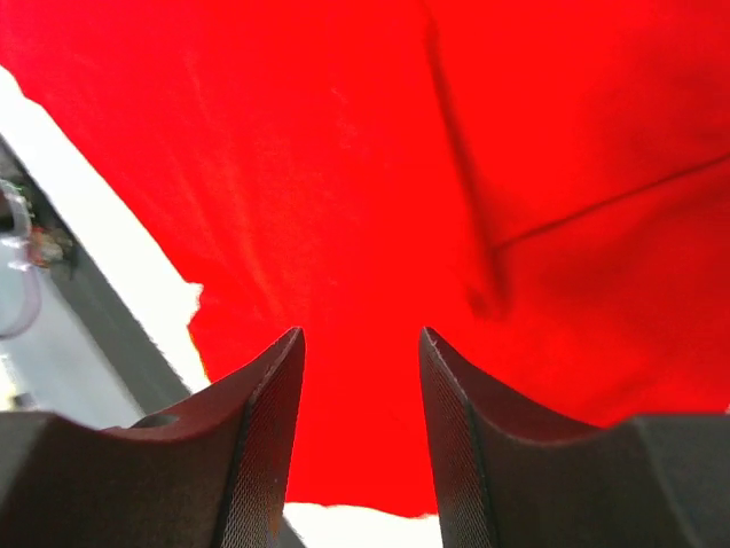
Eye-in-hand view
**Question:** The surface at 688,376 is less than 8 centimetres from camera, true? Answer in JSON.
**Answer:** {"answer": false}

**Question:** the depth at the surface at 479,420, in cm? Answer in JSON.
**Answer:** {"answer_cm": 7.6}

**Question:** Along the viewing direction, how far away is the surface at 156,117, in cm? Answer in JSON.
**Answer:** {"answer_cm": 31.5}

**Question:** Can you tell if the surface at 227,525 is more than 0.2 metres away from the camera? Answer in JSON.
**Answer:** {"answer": false}

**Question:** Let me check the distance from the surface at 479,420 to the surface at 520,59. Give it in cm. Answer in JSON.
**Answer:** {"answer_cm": 14.4}

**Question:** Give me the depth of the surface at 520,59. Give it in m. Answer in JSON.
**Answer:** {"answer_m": 0.167}

